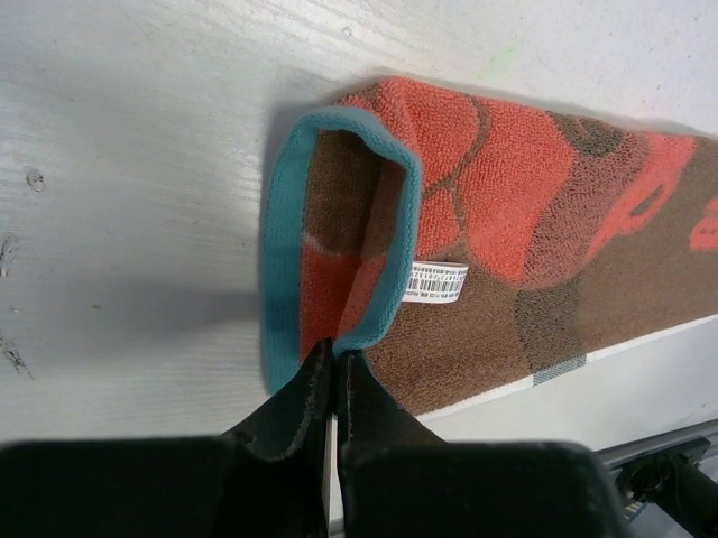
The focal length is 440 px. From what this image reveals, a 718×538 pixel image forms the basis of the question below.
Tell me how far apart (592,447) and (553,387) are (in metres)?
0.14

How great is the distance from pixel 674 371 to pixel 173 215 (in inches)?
17.70

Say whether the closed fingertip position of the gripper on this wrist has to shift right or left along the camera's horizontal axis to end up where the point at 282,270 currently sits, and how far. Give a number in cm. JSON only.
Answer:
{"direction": "left", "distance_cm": 2.1}

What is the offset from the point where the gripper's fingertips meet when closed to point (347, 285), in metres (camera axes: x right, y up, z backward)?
(0.001, 0.020, -0.013)

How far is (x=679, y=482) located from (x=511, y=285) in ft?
1.48

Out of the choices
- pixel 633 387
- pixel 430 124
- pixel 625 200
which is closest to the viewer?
pixel 430 124

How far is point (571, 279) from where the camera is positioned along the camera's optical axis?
0.23 meters

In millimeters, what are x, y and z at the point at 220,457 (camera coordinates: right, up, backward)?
(-11, -14, -33)

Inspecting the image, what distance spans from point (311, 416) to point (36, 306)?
9.3 centimetres

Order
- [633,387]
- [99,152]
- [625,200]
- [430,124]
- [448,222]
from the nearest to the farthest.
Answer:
[99,152]
[430,124]
[448,222]
[625,200]
[633,387]

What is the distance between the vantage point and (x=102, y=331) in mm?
134

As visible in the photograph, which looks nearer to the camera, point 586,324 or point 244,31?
point 244,31

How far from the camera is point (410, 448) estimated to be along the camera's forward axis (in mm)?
34

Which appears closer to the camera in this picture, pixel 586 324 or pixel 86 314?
pixel 86 314

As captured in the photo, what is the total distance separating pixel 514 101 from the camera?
169 mm

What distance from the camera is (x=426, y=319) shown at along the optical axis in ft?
0.61

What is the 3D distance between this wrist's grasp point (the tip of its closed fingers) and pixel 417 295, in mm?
42

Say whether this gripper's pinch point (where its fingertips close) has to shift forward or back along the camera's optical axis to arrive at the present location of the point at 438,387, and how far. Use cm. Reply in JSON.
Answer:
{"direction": "forward", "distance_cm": 5.4}

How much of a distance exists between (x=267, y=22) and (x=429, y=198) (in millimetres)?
75

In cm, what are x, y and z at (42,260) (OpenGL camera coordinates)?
(-8.8, 0.3, -11.8)

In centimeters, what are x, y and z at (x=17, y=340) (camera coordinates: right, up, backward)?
(-10.0, -1.9, -12.4)

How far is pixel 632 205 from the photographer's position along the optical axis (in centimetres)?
22.1

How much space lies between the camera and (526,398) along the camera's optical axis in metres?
0.28

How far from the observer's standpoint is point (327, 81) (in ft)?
0.43

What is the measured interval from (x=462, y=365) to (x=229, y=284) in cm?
11.8

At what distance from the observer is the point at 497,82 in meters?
0.16

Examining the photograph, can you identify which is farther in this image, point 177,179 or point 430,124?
point 430,124
